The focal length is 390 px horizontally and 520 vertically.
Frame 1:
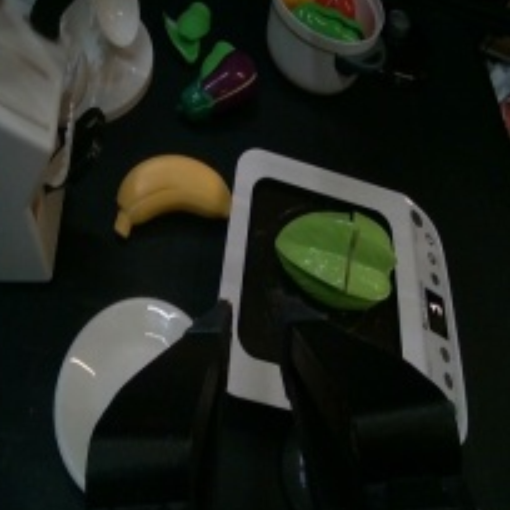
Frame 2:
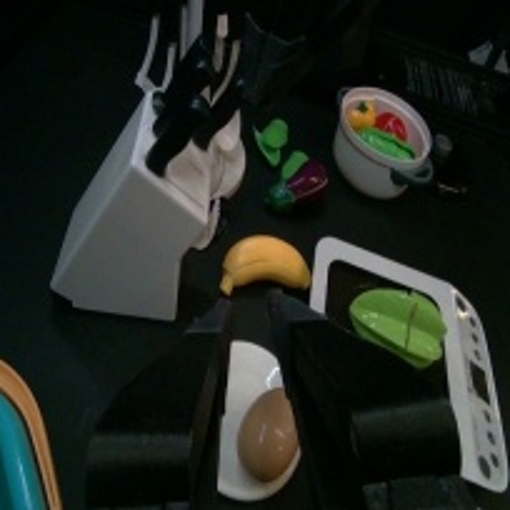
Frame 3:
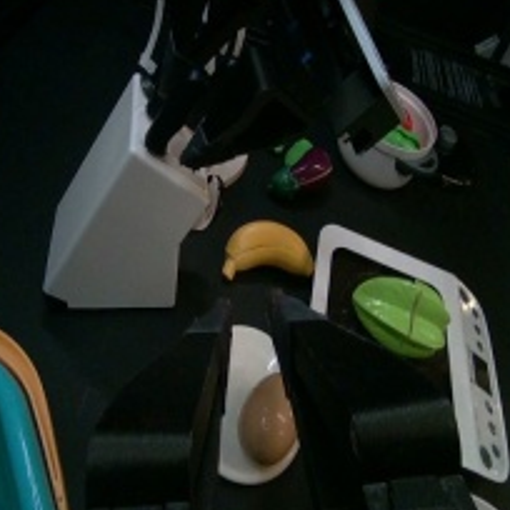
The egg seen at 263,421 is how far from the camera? Roughly 271 mm from the viewpoint.
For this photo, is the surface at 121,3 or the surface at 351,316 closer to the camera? The surface at 351,316 is nearer.
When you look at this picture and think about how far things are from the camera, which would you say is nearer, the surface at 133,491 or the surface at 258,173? the surface at 133,491
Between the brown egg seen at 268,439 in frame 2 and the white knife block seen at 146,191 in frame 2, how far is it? About 152 mm, straight-line.
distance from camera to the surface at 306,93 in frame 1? About 387 mm.
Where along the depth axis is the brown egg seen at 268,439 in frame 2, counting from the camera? The camera is 272 mm from the brown egg seen at 268,439 in frame 2.
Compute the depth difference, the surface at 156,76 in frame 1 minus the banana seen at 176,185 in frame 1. 67 mm behind.
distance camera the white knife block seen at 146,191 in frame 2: Estimated at 263 mm.
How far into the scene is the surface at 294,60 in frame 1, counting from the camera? 369 mm from the camera.
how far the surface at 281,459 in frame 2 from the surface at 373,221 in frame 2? That's roughly 259 mm.
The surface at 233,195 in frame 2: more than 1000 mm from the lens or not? No.
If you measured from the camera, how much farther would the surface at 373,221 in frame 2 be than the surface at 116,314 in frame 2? 120 mm farther.
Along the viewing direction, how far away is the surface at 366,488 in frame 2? Depth: 72 mm.
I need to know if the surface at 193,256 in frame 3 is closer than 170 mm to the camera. No.
